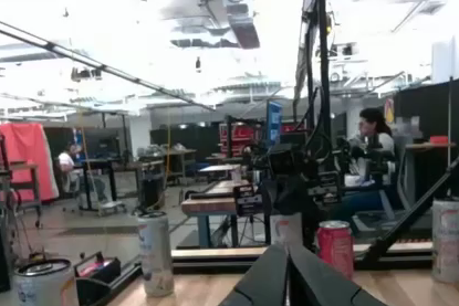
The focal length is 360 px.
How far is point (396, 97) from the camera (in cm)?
451.6
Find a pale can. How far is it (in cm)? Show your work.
Location: (448, 207)
Endpoints: (450, 197), (450, 282)
Size in the image = 282 − 197 = 85 px
Real size ≈ 15.7 cm
Depth = focal length × real size ÷ size in the image = 360 × 15.7 ÷ 85 = 66.5 cm
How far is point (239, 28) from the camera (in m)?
4.442
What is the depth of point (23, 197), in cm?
530.6
